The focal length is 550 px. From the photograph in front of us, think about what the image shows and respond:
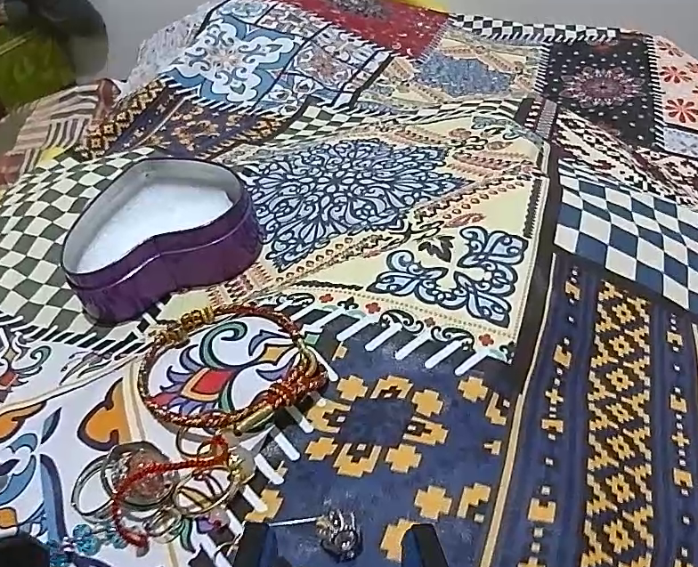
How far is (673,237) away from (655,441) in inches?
5.15

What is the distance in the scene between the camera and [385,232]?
0.25 meters

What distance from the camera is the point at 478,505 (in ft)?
0.42

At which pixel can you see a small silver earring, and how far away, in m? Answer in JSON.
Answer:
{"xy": [341, 529], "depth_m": 0.127}

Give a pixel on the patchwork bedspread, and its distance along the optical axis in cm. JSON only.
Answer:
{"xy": [617, 371], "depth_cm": 18.5}

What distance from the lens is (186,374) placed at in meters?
0.18

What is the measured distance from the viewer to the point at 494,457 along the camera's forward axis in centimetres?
14.3

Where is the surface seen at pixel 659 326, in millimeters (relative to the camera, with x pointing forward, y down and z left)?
(205, 12, -130)

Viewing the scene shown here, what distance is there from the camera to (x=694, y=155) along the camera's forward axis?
1.584 ft

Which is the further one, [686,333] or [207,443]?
[686,333]

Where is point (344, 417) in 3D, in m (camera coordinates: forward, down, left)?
(0.162, 0.040, 0.001)

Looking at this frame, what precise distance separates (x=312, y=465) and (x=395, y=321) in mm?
61

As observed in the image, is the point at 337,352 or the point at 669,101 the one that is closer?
the point at 337,352

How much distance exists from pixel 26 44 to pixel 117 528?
1731 mm

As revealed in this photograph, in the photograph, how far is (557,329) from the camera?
19.0cm

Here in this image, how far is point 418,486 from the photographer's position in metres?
0.14

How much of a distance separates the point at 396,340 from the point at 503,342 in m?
0.04

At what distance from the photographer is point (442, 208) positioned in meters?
0.25

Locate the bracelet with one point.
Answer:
[230,376]

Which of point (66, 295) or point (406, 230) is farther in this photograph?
point (66, 295)
